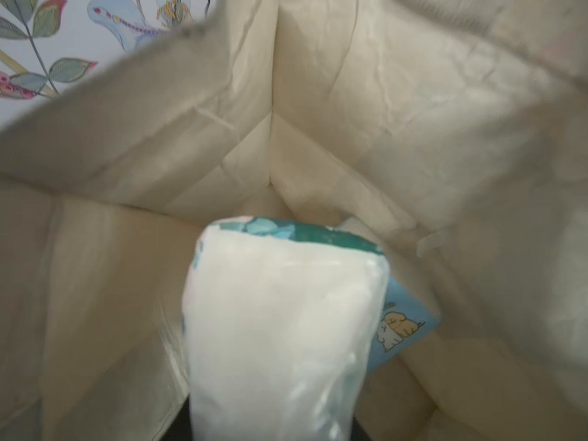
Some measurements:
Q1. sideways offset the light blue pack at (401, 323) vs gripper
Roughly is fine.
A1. 104 mm right

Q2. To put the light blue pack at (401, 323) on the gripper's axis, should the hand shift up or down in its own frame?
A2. down

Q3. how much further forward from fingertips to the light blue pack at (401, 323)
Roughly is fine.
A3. about 72 mm

